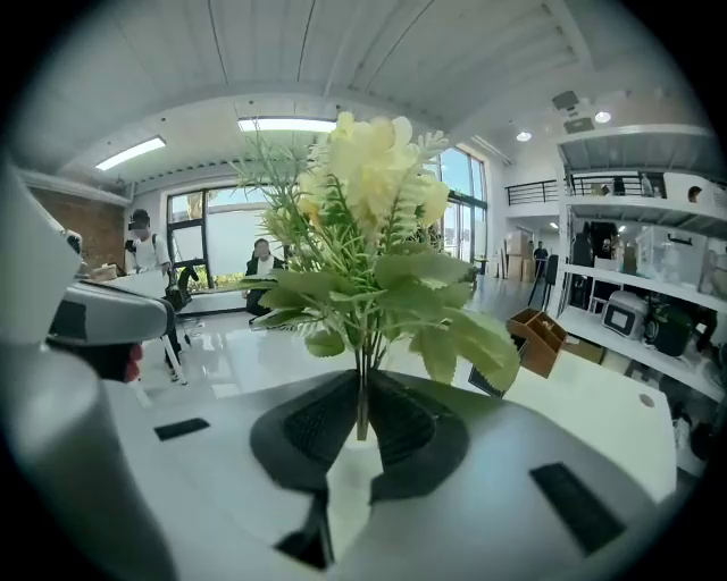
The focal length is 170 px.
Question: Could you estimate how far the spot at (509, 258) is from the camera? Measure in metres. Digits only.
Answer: 4.05

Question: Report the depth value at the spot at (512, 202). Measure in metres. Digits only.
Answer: 4.83

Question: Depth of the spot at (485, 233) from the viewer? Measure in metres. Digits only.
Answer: 5.18

